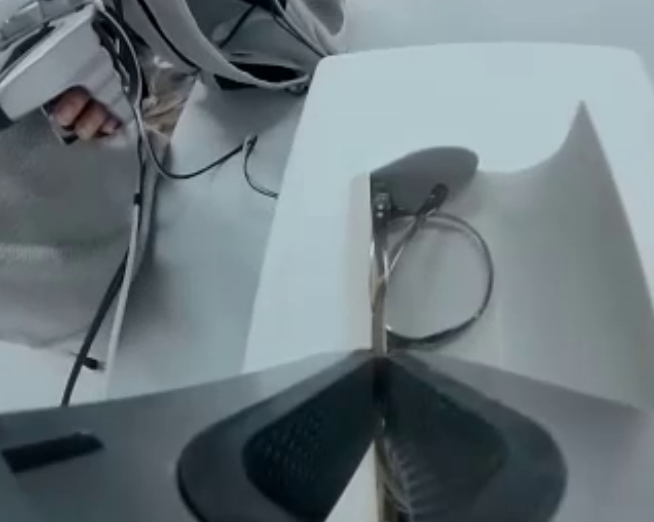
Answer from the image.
From this vantage point, how far off is pixel (118, 15) in centimeters? Roughly is fine.
32 centimeters
How far apart are pixel (262, 321) and pixel (358, 251) in real space, point to point in centimeters? Roughly is fine.
6 centimeters
How big is the depth gap between pixel (270, 42) and pixel (350, 299) in centimeters? Roughly is fine.
24 centimeters
Does pixel (159, 220) or pixel (358, 251) sit farther from the camera?
pixel (159, 220)
dist pixel (270, 42) to pixel (613, 130) in centimeters? Roughly is fine.
45 centimeters
Depth reading at pixel (613, 130) in centimeters? Roughly is fine.
11 centimeters
